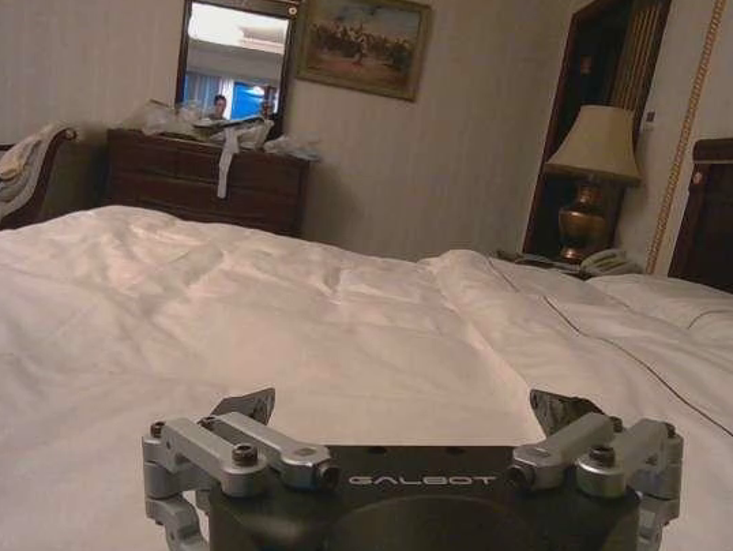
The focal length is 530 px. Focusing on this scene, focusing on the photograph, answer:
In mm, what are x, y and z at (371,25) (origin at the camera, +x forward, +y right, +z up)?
(3556, 32, 1676)

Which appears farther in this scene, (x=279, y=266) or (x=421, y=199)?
(x=421, y=199)

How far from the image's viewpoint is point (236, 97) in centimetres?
356.8

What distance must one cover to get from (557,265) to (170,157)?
226.5cm

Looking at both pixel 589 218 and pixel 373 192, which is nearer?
pixel 589 218

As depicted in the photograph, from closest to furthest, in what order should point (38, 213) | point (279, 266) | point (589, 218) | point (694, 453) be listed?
1. point (694, 453)
2. point (279, 266)
3. point (589, 218)
4. point (38, 213)

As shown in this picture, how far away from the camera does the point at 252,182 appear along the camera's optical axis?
3.225 metres

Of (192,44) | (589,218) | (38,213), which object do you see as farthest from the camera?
(192,44)

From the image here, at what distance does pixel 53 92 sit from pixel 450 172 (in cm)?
272.4

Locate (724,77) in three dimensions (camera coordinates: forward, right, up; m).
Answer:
(2.020, 1.387, 0.771)

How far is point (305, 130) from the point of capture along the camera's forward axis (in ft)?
12.083

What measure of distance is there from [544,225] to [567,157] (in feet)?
4.289

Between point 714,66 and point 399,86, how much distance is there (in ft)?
6.578

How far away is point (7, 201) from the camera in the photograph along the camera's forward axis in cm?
295.8

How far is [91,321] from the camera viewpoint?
0.744 metres

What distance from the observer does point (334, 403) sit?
24.57 inches

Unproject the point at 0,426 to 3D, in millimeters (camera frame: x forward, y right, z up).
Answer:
(482, -329, -136)

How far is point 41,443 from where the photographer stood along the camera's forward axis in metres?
0.466

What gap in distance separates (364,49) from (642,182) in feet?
6.677

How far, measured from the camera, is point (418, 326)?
97.1cm

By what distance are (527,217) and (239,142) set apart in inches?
82.00

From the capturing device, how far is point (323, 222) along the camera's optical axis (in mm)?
3818

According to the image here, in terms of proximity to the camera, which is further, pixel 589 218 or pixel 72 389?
pixel 589 218
